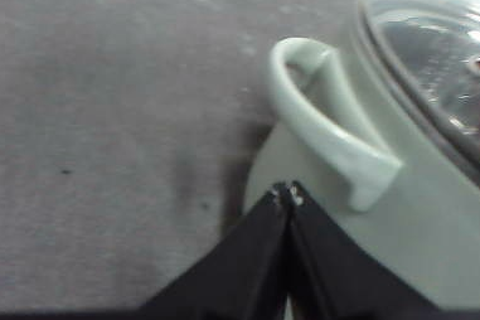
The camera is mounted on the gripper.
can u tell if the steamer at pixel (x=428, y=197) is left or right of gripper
right
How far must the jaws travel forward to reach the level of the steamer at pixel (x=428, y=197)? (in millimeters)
48
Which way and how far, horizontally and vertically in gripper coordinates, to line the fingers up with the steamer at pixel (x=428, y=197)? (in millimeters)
47 right / 29 down
